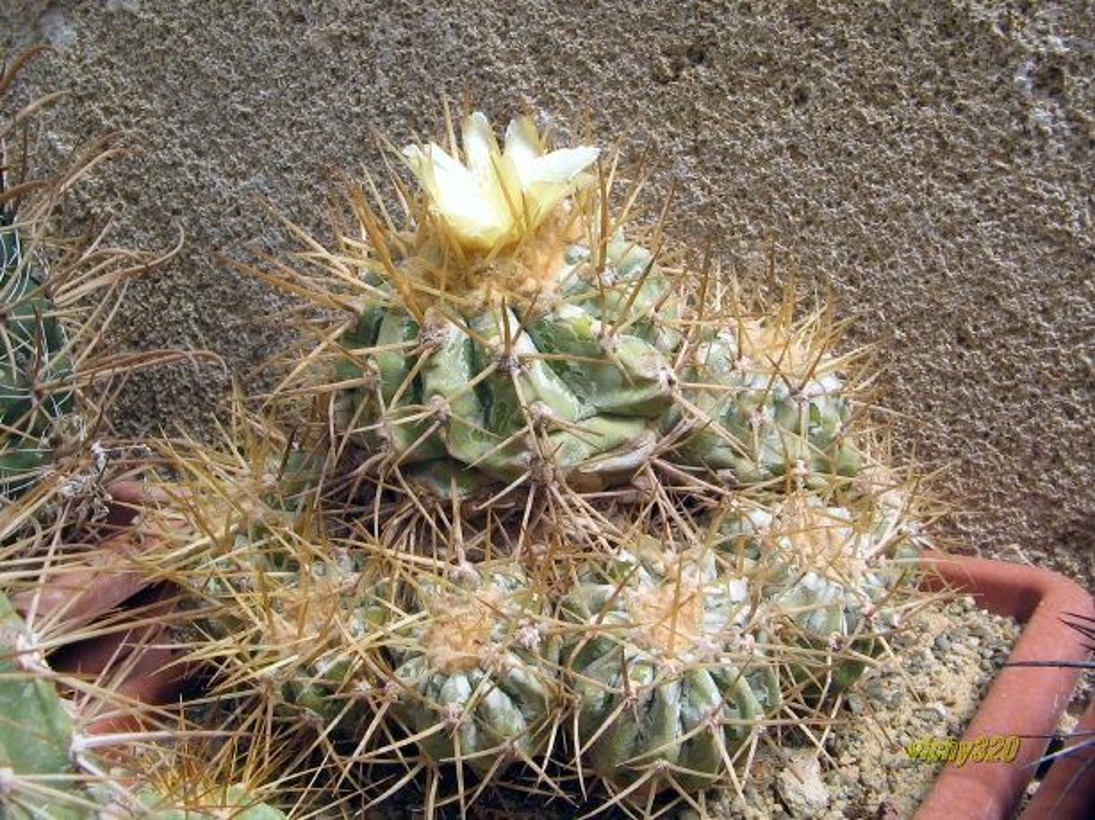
The camera's distance to the cactus plant at pixel (555, 337) comes out to 33 centimeters.
The distance from the camera to the point at (901, 40) is 41 centimeters.
The depth gap between the point at (9, 681) and the farther point at (462, 270) is 5 centimeters.
